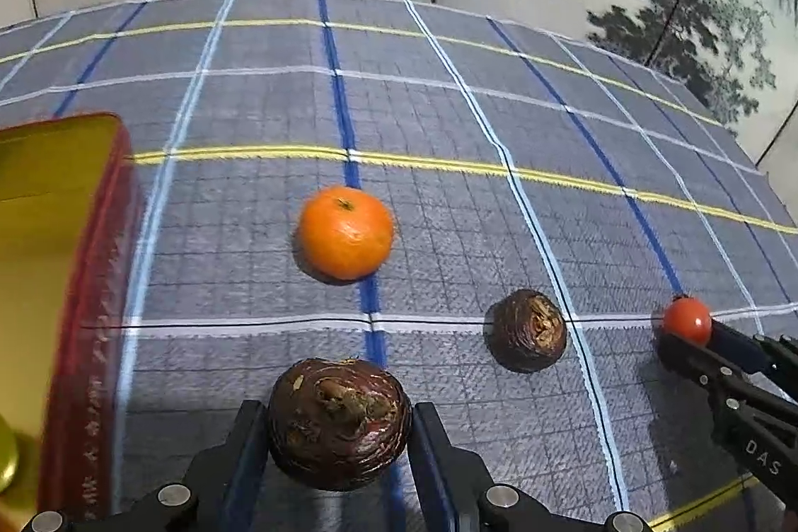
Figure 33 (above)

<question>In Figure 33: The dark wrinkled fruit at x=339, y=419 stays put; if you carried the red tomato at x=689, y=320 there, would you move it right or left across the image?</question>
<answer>Left</answer>
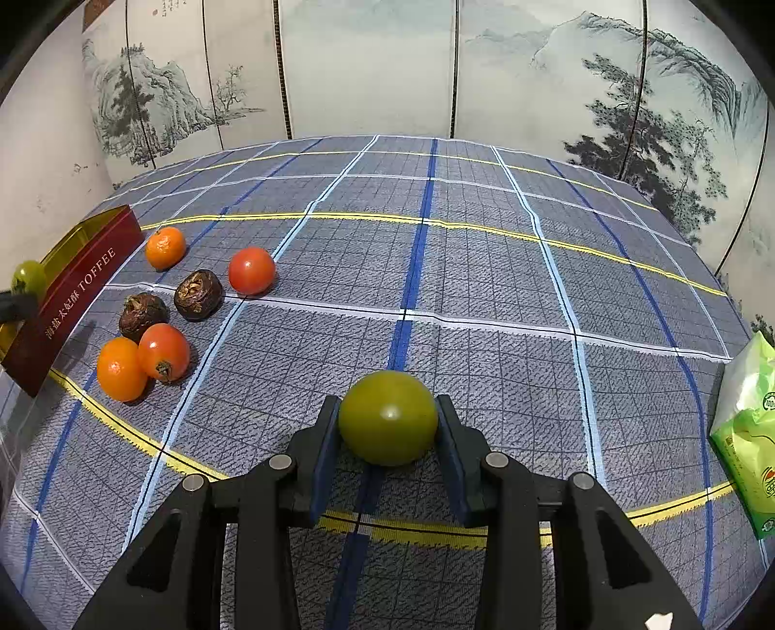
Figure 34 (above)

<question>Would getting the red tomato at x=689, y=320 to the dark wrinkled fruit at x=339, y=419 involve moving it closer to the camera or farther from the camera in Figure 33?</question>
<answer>Closer</answer>
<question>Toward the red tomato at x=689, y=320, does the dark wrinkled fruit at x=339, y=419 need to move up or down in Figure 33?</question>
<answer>Up</answer>
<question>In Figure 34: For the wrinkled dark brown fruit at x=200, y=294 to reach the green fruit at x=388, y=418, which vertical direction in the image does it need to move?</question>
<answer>Down</answer>
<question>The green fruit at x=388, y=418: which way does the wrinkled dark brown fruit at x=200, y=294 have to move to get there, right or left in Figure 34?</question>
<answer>Right</answer>
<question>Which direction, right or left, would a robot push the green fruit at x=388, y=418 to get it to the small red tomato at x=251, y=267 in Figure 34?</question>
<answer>Left</answer>
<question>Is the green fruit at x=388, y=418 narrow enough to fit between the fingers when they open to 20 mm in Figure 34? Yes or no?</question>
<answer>No</answer>
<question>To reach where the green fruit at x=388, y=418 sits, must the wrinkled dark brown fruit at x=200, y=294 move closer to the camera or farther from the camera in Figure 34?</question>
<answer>Closer</answer>
